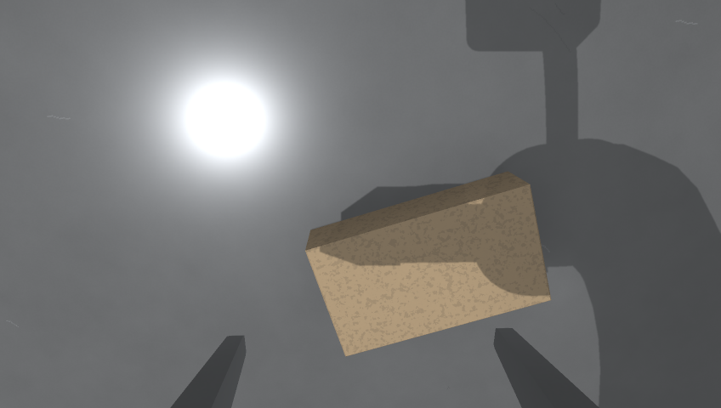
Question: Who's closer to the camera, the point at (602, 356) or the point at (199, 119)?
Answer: the point at (199, 119)

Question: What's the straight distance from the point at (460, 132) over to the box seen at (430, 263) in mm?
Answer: roughly 73mm

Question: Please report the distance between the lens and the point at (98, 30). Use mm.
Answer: roughly 200mm

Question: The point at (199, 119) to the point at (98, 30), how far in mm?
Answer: roughly 62mm

